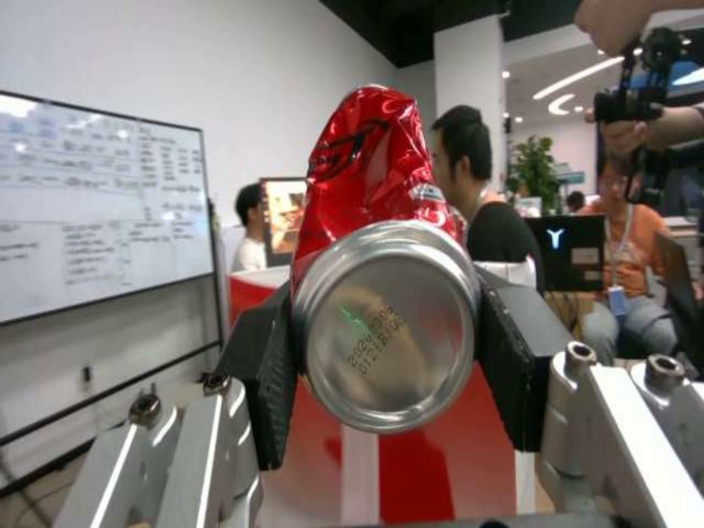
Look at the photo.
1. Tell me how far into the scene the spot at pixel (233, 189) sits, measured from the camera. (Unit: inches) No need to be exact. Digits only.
130
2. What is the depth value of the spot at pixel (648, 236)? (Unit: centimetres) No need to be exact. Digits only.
197
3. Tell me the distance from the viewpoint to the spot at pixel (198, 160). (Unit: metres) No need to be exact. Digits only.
2.92
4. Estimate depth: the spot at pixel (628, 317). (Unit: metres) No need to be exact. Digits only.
1.90
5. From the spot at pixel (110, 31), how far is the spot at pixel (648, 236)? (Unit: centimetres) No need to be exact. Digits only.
348
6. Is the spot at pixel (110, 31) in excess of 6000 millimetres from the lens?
No
